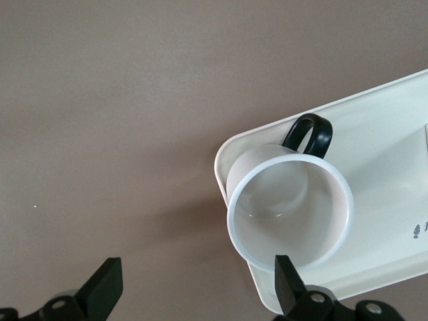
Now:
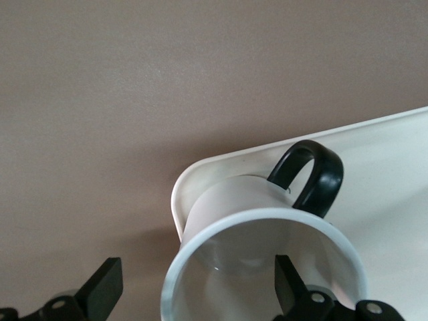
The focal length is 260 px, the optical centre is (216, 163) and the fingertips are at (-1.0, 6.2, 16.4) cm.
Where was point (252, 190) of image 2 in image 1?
[271, 150]
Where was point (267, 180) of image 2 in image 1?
[281, 146]
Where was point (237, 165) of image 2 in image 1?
[259, 138]
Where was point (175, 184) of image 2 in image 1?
[216, 155]
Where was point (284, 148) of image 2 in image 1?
[292, 121]
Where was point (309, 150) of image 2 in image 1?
[310, 120]
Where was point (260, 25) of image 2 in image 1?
[266, 34]
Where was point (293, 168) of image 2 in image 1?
[300, 134]
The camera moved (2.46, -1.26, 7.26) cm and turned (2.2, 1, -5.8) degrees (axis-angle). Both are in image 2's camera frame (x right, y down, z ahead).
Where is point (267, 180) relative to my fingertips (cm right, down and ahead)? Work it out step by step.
In image 1: (281, 146)
Lens distortion: small
Corrected for the turn = (281, 146) rotated by (-2.2, -1, 5.8) degrees = (277, 162)
Parallax in y = 162 - 180 = -18 px
Pixels from centre = 162 - 163 = -1 px
Depth = (focal length * move down - pixels from centre * move ahead) / parallax = (260 * (-1.26) - (-1) * 7.26) / (-18) = (-327.6 - (-7.26)) / (-18) = -320.34 / (-18) = 17.8 cm
Right of the camera = (x - centre x) * depth / focal length = (267 - 216) * 17.8 / 260 = 3.5 cm
Down from the camera = (y - centre y) * depth / focal length = (180 - 163) * 17.8 / 260 = 1.2 cm
Offset = (right, down, depth) - fingertips = (3.5, 1.2, 17.8) - (-1.0, 6.2, 16.4) = (4.5, -5.0, 1.4) cm
Is that point where the fingertips would close? no
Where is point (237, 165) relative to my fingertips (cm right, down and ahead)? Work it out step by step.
In image 1: (259, 138)
Lens distortion: small
Corrected for the turn = (259, 138) rotated by (-2.2, -1, 5.8) degrees = (256, 152)
Parallax in x = 256 - 237 = 19 px
Pixels from centre = 256 - 216 = 40 px
Depth = (focal length * move right - pixels from centre * move ahead) / parallax = (260 * 2.46 - 40 * 7.26) / 19 = (639.6 - 290.4) / 19 = 349.2 / 19 = 18.4 cm
Right of the camera = (x - centre x) * depth / focal length = (237 - 216) * 18.4 / 260 = 1.5 cm
Down from the camera = (y - centre y) * depth / focal length = (165 - 163) * 18.4 / 260 = 0.1 cm
Offset = (right, down, depth) - fingertips = (1.5, 0.1, 18.4) - (-1.0, 6.2, 16.4) = (2.5, -6.1, 2.0) cm
Is that point where the fingertips would close? no
